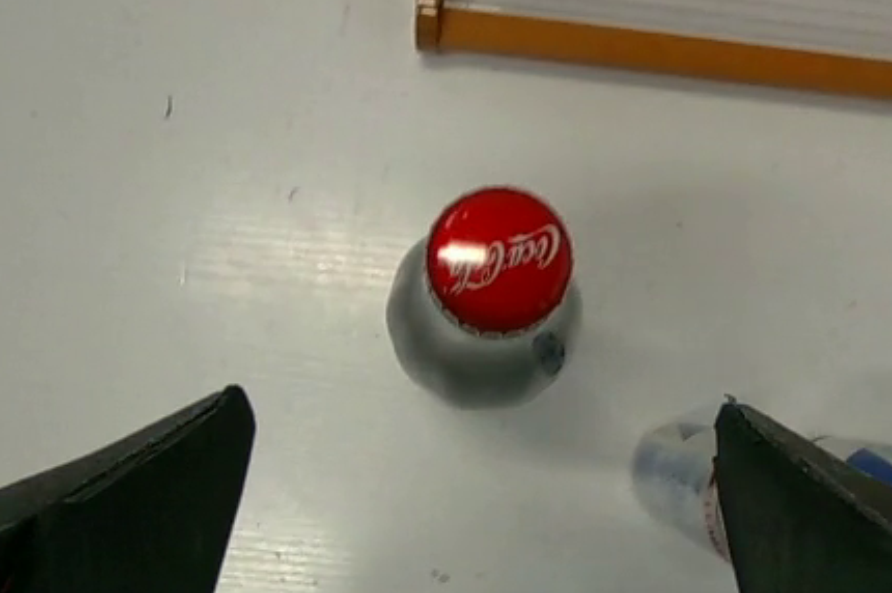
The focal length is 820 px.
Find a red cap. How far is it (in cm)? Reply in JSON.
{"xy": [500, 247], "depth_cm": 14.5}
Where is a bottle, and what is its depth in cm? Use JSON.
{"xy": [486, 299], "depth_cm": 14.5}
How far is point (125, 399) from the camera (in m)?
0.413
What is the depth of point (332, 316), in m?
0.423
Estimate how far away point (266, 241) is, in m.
0.424
